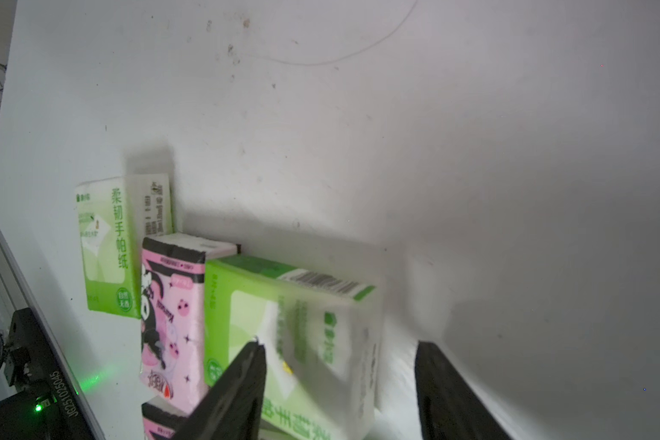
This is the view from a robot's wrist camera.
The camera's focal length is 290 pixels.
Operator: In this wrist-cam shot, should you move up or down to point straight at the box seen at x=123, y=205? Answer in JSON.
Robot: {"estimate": "up"}
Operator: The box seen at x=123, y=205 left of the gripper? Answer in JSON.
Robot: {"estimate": true}
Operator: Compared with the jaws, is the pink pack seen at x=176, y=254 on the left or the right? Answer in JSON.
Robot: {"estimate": "left"}
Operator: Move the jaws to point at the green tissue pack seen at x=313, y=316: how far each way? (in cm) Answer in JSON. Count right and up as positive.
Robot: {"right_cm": -0.7, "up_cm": 1.1}
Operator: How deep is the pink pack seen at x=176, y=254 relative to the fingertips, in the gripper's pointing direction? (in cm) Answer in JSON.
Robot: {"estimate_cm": 4.3}
